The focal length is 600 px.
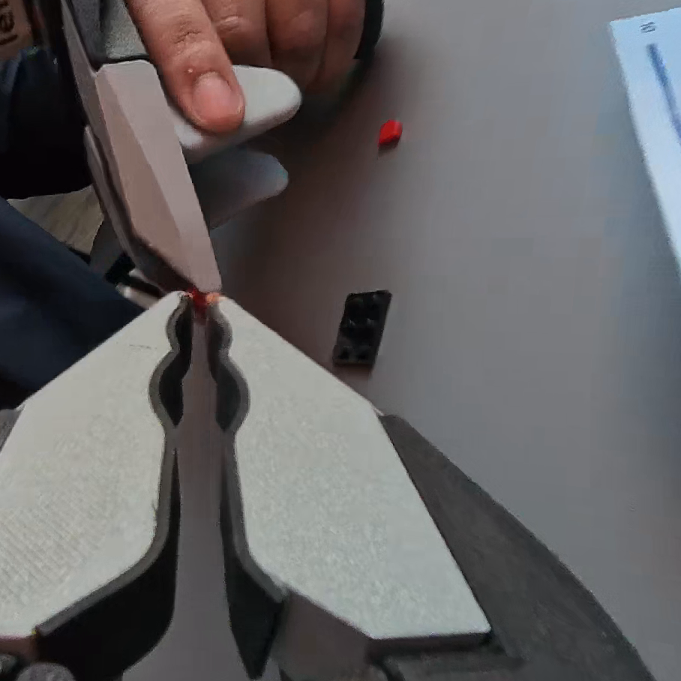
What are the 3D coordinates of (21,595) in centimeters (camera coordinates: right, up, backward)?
(-3.6, -2.9, -6.0)

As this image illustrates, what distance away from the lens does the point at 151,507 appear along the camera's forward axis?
7.5 centimetres

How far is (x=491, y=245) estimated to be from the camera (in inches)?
7.03

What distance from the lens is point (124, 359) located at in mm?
102

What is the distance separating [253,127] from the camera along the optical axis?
0.550 ft

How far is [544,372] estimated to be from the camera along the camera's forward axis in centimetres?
15.5

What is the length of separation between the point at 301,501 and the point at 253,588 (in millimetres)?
14

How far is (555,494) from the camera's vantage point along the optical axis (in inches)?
5.62

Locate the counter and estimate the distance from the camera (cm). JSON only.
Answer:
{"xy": [493, 182], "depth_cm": 18.6}

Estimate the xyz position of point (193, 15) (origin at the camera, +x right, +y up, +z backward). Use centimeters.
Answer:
(-4.2, 8.9, -16.3)

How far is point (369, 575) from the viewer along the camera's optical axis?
2.85 inches

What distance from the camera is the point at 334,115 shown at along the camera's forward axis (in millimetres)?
257
